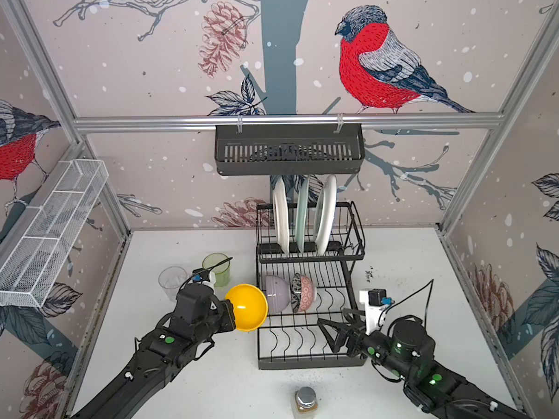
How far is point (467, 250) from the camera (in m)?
1.14
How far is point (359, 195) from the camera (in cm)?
117.3
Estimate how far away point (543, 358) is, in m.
0.83
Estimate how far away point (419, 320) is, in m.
0.63
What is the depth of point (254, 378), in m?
0.89
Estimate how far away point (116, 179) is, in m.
1.11
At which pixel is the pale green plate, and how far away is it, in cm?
(302, 204), 77.7 cm
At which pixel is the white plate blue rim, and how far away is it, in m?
(325, 218), 0.770 m
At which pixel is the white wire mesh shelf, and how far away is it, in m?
(65, 203), 0.869 m
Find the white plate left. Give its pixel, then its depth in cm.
(279, 206), 78.1 cm
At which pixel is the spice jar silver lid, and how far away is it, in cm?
(305, 406), 73.4 cm
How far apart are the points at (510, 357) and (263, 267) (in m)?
0.76
